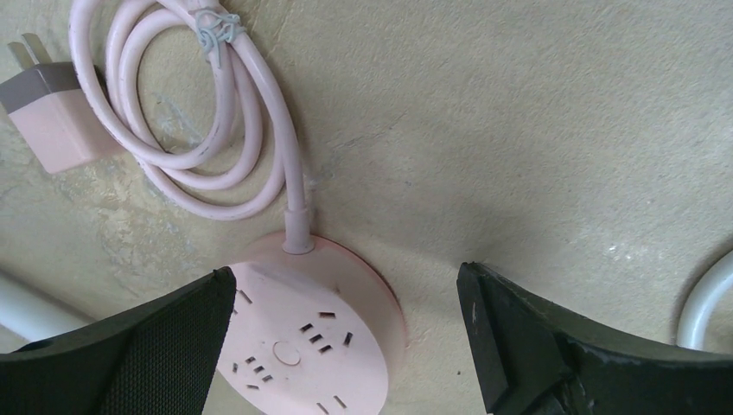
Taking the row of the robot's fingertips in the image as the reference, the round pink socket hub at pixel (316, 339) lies below it.
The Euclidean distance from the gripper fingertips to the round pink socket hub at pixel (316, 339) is 3.8 centimetres.
